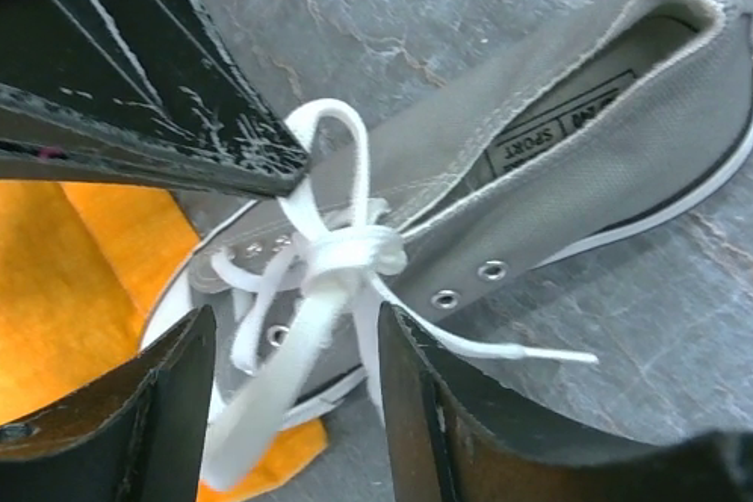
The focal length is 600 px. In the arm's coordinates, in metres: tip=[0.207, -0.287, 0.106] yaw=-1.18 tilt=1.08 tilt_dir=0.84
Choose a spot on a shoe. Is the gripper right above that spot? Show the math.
Shoe: at (616, 118)
Spot straight below the gripper: (302, 319)
Offset right in the picture ~ 0.067 m
Offset up in the picture ~ 0.047 m
Picture right, in the arm's axes = (cos(yaw), sin(yaw)) = (cos(-1.18), sin(-1.18)) = (0.381, -0.925)
Picture up, in the arm's axes = (-sin(yaw), cos(yaw)) = (0.925, 0.381)
Move = offset right * picture right + offset up * picture up = 0.067 * (0.381, -0.925) + 0.047 * (0.925, 0.381) = (0.069, -0.044) m
New position = tip + move = (0.207, -0.287) + (0.069, -0.044) = (0.276, -0.331) m
Distance to move = sqrt(0.069**2 + (-0.044)**2) = 0.082 m
Lined up (within 0.02 m)? 0.082 >= 0.02, so no
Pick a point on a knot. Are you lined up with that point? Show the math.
Knot: at (350, 254)
Spot straight below the gripper: (302, 319)
Offset right in the picture ~ 0.014 m
Offset up in the picture ~ 0.016 m
Picture right, in the arm's axes = (cos(yaw), sin(yaw)) = (cos(-1.18), sin(-1.18)) = (0.381, -0.925)
Picture up, in the arm's axes = (-sin(yaw), cos(yaw)) = (0.925, 0.381)
Move = offset right * picture right + offset up * picture up = 0.014 * (0.381, -0.925) + 0.016 * (0.925, 0.381) = (0.020, -0.007) m
New position = tip + move = (0.207, -0.287) + (0.020, -0.007) = (0.227, -0.294) m
Distance to move = sqrt(0.020**2 + (-0.007)**2) = 0.021 m
Lined up (within 0.02 m)? 0.021 >= 0.02, so no
